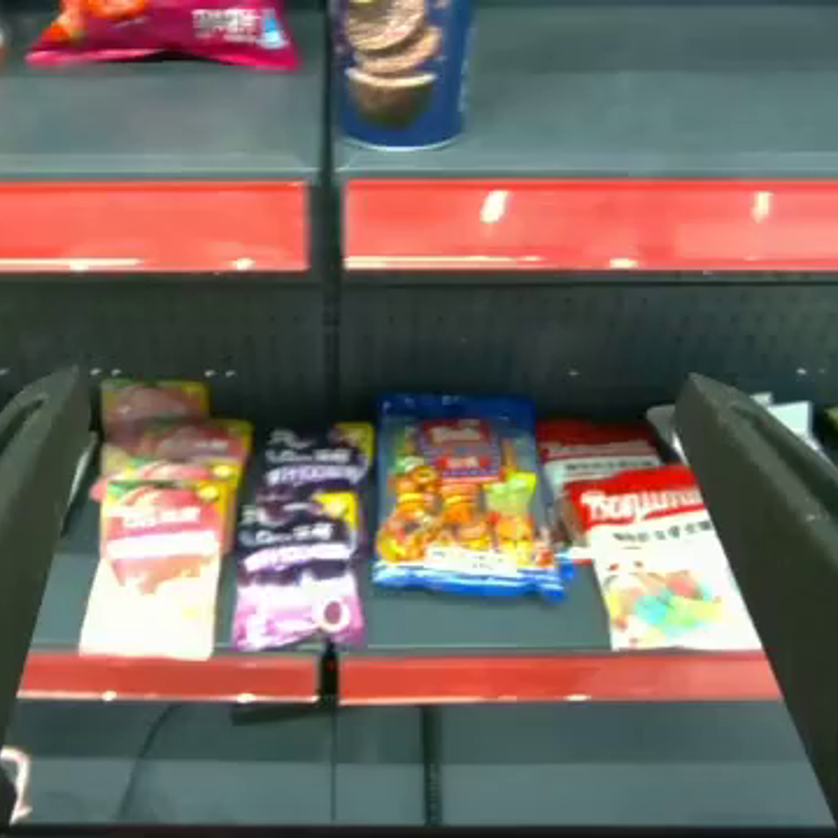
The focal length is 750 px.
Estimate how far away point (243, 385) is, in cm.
80.8
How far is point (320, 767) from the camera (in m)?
0.95
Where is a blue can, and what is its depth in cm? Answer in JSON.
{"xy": [401, 70], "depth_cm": 32.7}
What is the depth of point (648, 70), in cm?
42.4
